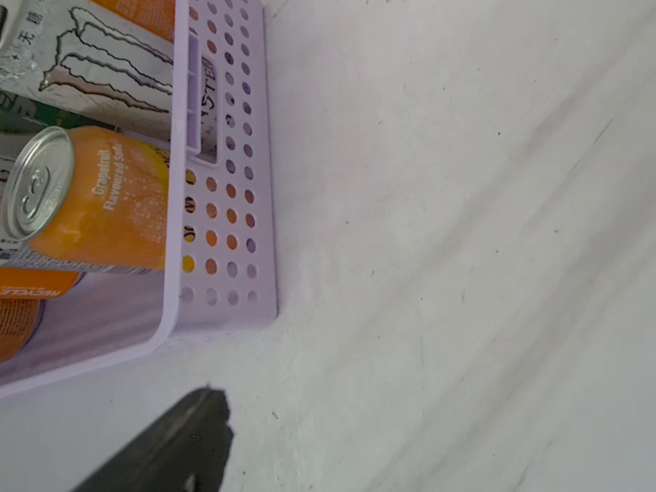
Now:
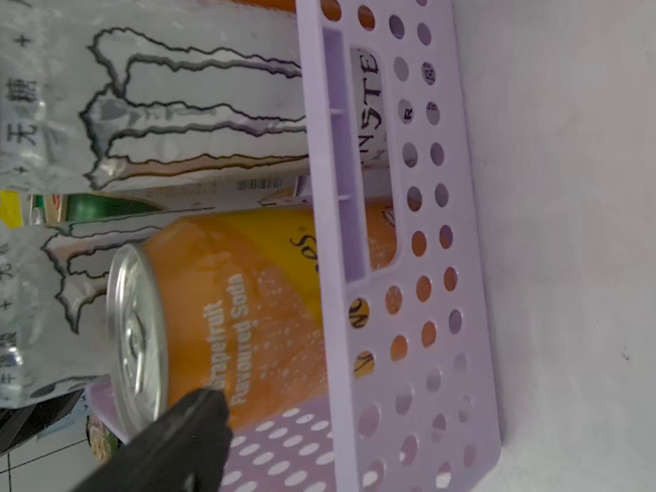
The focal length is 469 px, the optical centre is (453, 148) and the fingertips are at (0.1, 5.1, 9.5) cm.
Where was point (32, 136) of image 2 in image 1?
[30, 40]
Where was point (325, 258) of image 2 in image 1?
[175, 142]
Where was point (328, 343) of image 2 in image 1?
[170, 188]
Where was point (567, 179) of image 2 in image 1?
[321, 140]
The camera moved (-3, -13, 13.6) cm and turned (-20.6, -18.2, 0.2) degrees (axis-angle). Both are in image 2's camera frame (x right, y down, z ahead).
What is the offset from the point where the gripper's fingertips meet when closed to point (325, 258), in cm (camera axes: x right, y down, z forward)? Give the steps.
Match in image 1: (175, 142)
Lens distortion: small
With the camera's turn undone = (175, 142) rotated by (20.6, 18.2, -0.2) degrees = (339, -24)
Parallax in y = -24 - 258 = -282 px
Pixels from centre = -24 - 148 = -172 px
Depth = (focal length * move down - pixels from centre * move ahead) / parallax = (469 * (-13) - (-172) * 13.6) / (-282) = (-6097 - (-2339.2)) / (-282) = -3757.8 / (-282) = 13.3 cm
Right of the camera ~ -3.6 cm
Down from the camera ~ 2.9 cm
From the fingertips = (right, down, depth) - fingertips = (-3.6, 2.9, 13.3) - (0.1, 5.1, 9.5) = (-3.7, -2.2, 3.8) cm
Is that point where the fingertips would close? no
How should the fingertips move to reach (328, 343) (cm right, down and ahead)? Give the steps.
Match in image 1: (170, 188)
Lens distortion: small
With the camera's turn undone = (170, 188) rotated by (20.6, 18.2, -0.2) degrees = (341, 21)
Parallax in y = 21 - 343 = -322 px
Pixels from centre = 21 - 148 = -127 px
Depth = (focal length * move down - pixels from centre * move ahead) / parallax = (469 * (-13) - (-127) * 13.6) / (-322) = (-6097 - (-1727.2)) / (-322) = -4369.8 / (-322) = 13.6 cm
Right of the camera ~ -3.6 cm
Down from the camera ~ 5.3 cm
From the fingertips = (right, down, depth) - fingertips = (-3.6, 5.3, 13.6) - (0.1, 5.1, 9.5) = (-3.7, 0.2, 4.1) cm
Is that point where the fingertips would close? no
